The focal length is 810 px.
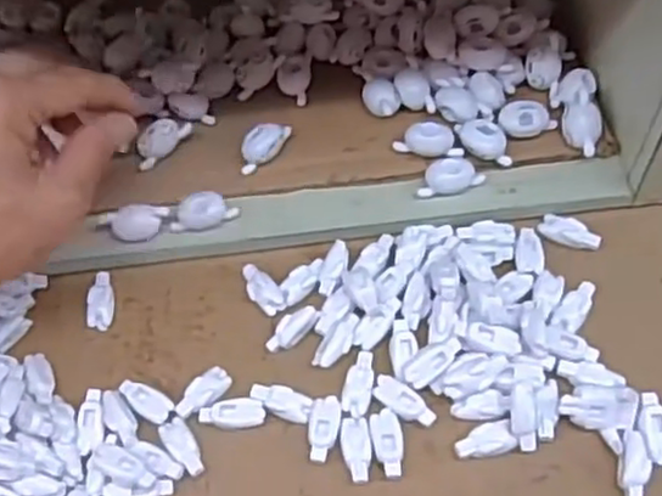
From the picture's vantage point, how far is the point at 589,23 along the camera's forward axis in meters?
0.443

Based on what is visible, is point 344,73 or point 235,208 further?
point 344,73

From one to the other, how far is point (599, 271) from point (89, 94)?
25.2 cm

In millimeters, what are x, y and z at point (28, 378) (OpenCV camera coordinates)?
(-140, 61, 366)

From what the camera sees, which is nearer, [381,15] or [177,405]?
[177,405]

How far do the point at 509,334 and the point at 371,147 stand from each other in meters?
0.123

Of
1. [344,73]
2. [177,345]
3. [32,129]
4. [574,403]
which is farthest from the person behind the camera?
[344,73]

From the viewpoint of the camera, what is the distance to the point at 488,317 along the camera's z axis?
36.7cm

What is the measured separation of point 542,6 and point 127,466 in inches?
12.71

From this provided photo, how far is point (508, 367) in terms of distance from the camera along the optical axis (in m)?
0.365

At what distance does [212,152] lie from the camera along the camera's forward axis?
42.7 centimetres

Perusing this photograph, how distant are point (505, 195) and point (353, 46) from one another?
0.121 m

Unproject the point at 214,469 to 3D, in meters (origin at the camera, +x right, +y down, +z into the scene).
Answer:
(-0.051, 0.097, 0.356)

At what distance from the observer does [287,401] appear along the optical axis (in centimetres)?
36.4

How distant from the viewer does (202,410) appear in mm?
361

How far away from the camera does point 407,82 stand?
435 millimetres

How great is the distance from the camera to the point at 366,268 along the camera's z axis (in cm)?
39.7

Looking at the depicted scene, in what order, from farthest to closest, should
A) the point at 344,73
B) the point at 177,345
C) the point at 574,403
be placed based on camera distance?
the point at 344,73, the point at 177,345, the point at 574,403

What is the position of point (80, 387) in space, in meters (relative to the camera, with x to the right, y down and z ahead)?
(-0.117, 0.065, 0.372)

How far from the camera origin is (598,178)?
42.1 centimetres

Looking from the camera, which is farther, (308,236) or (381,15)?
(381,15)

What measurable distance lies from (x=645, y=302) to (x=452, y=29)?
167mm

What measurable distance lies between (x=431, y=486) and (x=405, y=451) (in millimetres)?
17
